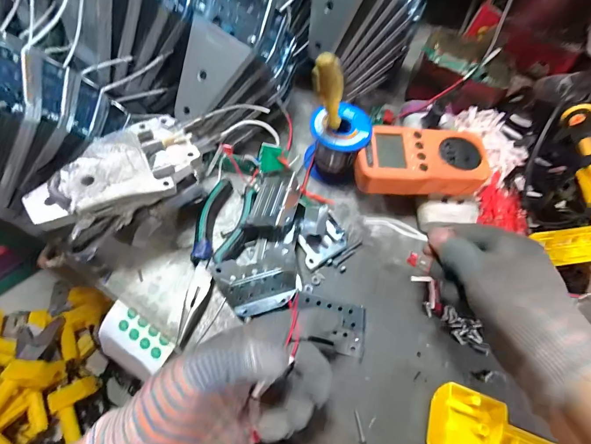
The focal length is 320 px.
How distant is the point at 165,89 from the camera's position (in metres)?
0.34

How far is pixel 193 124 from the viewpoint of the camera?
30.2 centimetres

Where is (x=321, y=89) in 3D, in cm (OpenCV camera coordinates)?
(2.2, -11.2, 26.8)

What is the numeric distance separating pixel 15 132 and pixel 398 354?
34.7 centimetres

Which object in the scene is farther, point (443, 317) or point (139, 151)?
point (443, 317)

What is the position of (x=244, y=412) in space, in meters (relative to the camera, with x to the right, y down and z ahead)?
(-0.033, 0.122, 0.204)

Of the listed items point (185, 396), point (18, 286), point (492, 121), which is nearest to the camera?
point (185, 396)

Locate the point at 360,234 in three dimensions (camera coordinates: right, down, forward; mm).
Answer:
(69, 13, 335)

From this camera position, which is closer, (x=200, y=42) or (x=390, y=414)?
(x=390, y=414)

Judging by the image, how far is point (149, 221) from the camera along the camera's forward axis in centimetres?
28.6

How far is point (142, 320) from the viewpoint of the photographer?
0.28m

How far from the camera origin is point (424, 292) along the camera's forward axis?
0.31 meters

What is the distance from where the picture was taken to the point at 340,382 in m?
0.27

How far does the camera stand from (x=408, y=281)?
0.32 metres

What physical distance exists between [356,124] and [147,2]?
211mm

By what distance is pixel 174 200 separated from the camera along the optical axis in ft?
0.95

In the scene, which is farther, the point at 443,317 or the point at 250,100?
the point at 250,100

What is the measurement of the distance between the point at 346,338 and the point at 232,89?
9.99 inches

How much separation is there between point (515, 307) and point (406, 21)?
0.32 metres

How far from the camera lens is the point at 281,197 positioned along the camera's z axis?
29.7 cm

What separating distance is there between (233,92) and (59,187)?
0.553 ft

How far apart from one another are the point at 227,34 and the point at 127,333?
11.04 inches

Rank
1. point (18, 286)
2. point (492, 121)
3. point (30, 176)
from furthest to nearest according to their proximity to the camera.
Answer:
point (18, 286) → point (492, 121) → point (30, 176)
